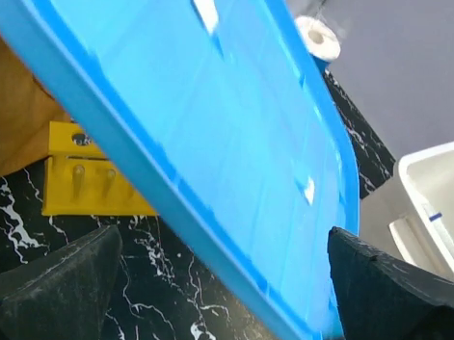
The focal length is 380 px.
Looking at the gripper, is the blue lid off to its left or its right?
left
